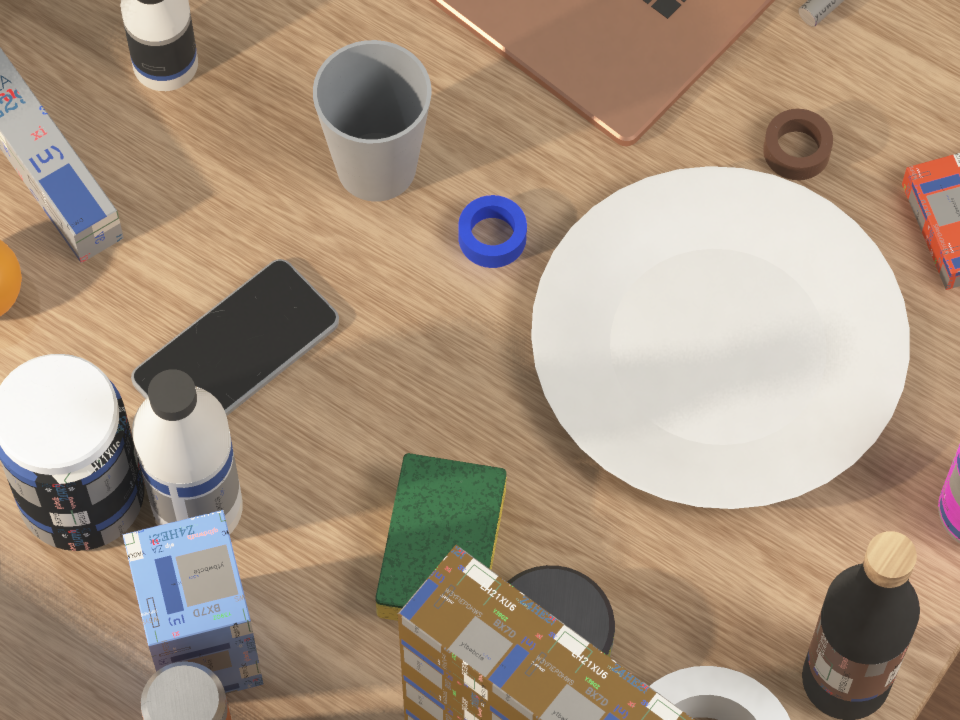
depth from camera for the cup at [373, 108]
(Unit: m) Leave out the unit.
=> 2.10
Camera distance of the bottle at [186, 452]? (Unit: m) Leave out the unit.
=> 1.86
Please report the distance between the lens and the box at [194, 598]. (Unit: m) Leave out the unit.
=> 1.84
